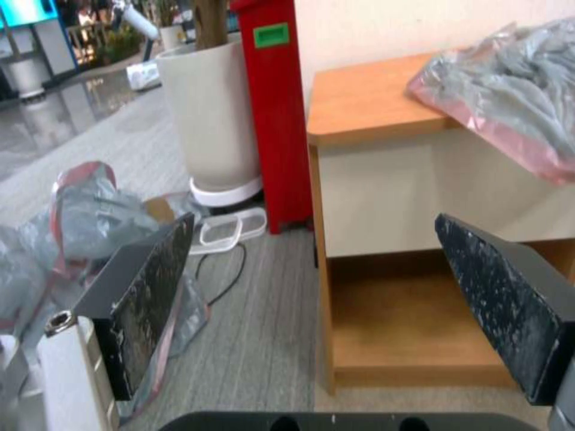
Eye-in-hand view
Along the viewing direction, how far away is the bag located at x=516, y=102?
Measured from the camera, the bag located at x=516, y=102 is 12.8 in away.
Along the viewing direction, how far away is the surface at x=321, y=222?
Measured from the camera, the surface at x=321, y=222 is 17.8 in away.
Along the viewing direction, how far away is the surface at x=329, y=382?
Measured from the camera, the surface at x=329, y=382 is 23.6 in away.
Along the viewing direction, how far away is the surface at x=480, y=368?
Measured from the camera, the surface at x=480, y=368 is 21.2 in away.
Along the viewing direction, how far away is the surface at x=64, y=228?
Measured from the camera, the surface at x=64, y=228 is 24.0 in away.
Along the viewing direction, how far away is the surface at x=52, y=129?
Measured from the camera, the surface at x=52, y=129 is 119.5 in away.
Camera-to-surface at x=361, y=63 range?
The range from the camera to the surface at x=361, y=63 is 26.7 in.
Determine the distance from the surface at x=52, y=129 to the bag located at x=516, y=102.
Straight-line distance, the surface at x=52, y=129 to the bag located at x=516, y=102: 153.2 in.
